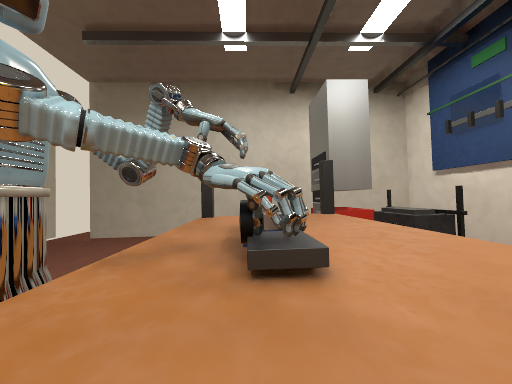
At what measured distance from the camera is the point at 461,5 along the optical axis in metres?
3.671

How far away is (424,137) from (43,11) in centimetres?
698.4

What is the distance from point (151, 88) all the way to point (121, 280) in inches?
20.79

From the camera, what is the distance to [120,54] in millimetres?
4678

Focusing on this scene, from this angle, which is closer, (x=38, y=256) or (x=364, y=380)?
(x=364, y=380)

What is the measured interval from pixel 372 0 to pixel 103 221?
24.531 ft

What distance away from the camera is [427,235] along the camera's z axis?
23.71 inches

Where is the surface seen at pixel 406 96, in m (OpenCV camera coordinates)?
(4.265, -2.706, 6.044)

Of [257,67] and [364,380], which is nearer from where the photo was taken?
[364,380]

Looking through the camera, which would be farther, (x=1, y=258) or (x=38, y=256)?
(x=38, y=256)

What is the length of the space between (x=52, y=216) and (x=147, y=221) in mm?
2732

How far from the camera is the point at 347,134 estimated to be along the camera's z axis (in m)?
3.261

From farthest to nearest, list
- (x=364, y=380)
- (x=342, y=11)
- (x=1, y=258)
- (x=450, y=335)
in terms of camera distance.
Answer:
1. (x=342, y=11)
2. (x=1, y=258)
3. (x=450, y=335)
4. (x=364, y=380)

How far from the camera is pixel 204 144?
18.07 inches

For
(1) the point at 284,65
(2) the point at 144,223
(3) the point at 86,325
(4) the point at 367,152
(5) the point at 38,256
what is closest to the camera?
(3) the point at 86,325

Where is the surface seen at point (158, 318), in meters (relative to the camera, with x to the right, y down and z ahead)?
(-0.099, 0.128, 0.216)

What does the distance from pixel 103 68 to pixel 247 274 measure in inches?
268.29

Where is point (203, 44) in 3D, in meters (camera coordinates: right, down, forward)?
(-1.015, -2.850, 4.122)

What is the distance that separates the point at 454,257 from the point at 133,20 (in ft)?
17.436

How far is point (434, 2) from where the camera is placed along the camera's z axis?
3600 millimetres

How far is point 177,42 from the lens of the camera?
4.052 metres

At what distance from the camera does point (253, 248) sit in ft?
1.028

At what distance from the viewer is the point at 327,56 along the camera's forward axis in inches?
193.92
